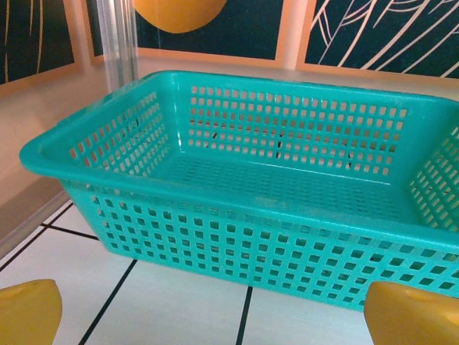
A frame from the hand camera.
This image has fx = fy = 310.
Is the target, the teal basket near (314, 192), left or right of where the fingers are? Right.
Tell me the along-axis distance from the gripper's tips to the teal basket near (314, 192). Approximately 247 millimeters.
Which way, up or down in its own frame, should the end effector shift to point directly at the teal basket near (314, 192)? Down.
